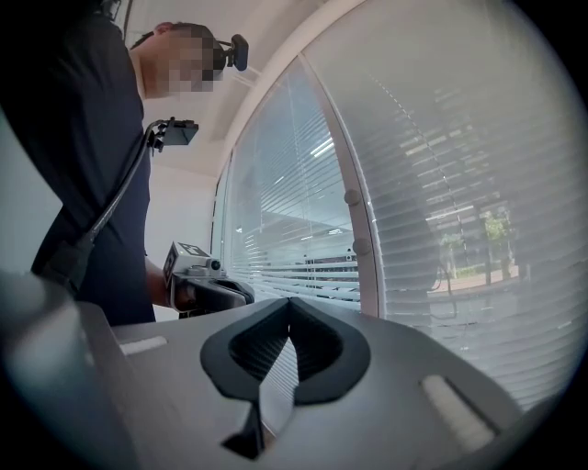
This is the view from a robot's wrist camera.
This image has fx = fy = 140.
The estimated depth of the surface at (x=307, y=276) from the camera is 34.5 centimeters.
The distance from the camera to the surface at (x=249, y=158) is 78.8 centimeters.
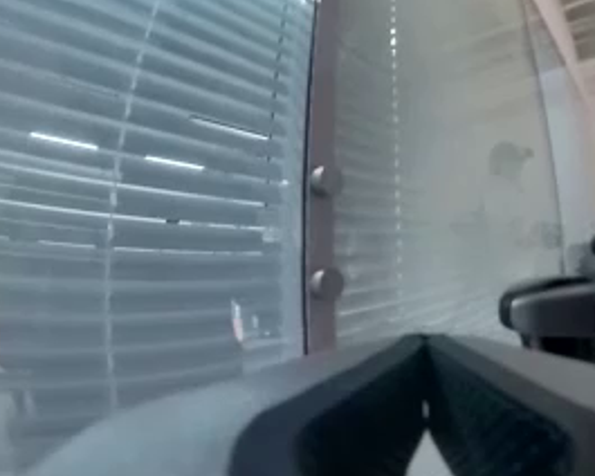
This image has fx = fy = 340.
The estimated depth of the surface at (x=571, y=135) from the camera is 123.8 centimeters.
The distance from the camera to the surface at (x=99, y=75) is 22.0 centimeters.
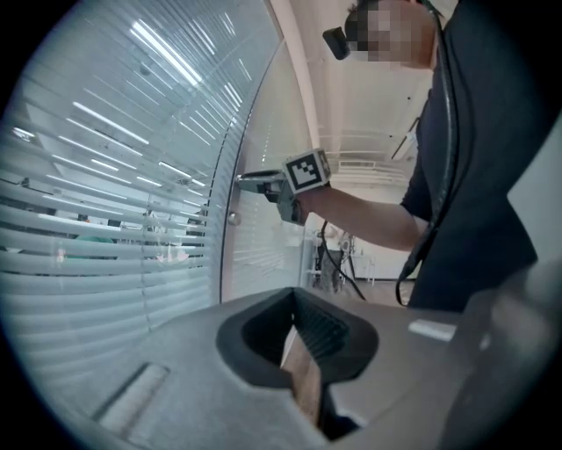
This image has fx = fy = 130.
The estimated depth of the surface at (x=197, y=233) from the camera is 21.5 centimeters.
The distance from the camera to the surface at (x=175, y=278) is 17.2 centimeters.
